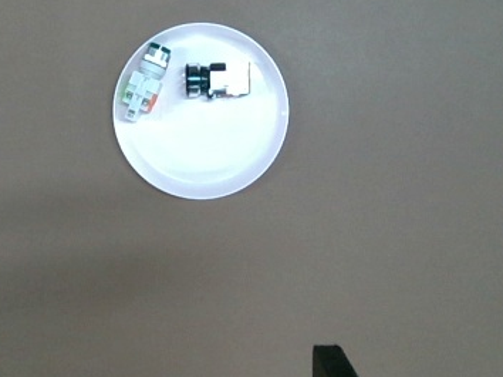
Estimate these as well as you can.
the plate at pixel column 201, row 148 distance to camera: 595 millimetres
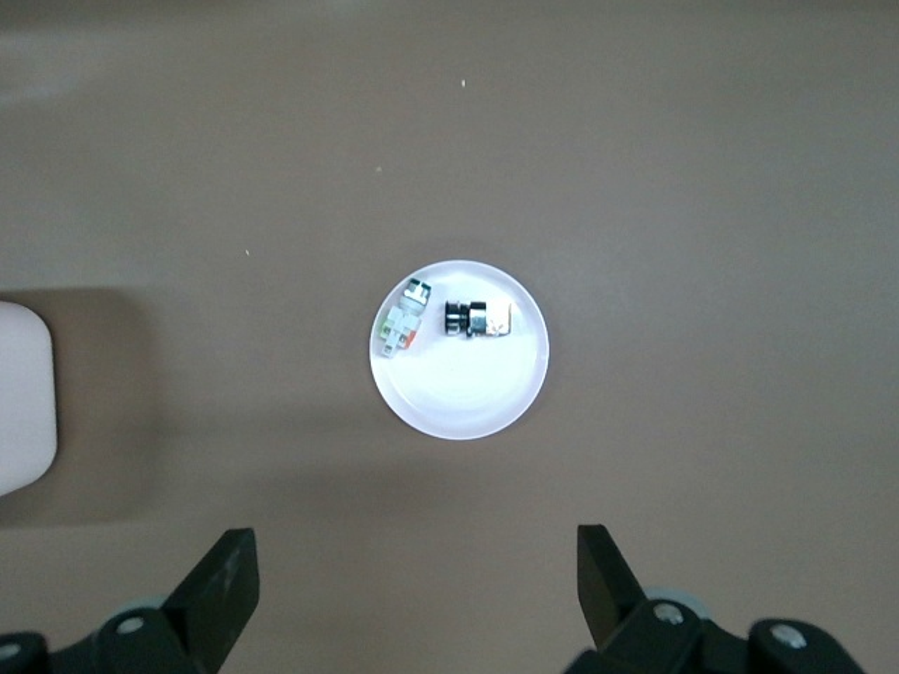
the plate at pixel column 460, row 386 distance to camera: 575 millimetres
